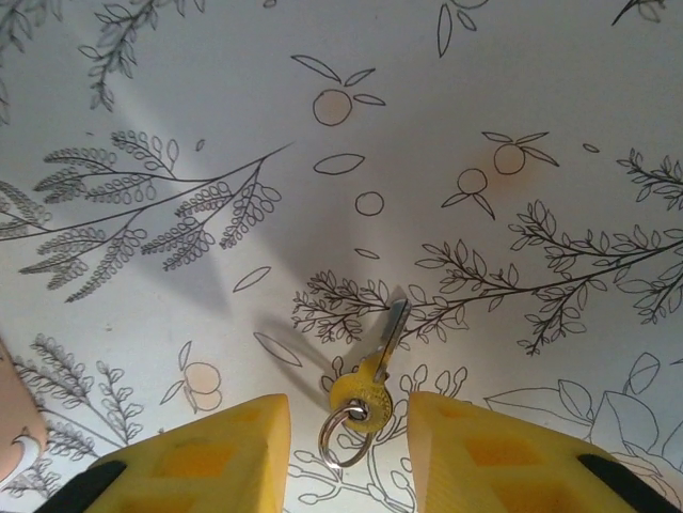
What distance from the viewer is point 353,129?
9.2cm

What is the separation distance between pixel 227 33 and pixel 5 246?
0.254 ft

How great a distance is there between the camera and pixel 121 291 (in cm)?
10.4

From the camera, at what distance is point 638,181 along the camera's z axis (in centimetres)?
8.8

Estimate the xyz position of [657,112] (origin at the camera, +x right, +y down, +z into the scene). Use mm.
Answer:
(65, -30, 86)

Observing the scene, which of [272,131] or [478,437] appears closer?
[478,437]

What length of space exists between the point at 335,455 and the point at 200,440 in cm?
4.7

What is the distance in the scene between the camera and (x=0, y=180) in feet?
0.334

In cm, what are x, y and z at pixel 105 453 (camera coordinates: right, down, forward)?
(-6.5, 5.4, 11.3)

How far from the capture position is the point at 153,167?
0.098 metres

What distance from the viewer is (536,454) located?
0.065 meters

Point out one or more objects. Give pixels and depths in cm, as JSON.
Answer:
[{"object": "key", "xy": [376, 372], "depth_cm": 10.0}]

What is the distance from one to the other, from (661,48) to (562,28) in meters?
0.020

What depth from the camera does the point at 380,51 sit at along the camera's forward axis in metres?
0.089

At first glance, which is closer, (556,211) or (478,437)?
(478,437)

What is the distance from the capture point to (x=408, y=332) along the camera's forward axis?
0.099 metres

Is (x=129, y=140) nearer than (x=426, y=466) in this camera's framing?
No

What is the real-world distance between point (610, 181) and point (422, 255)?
4.3 cm
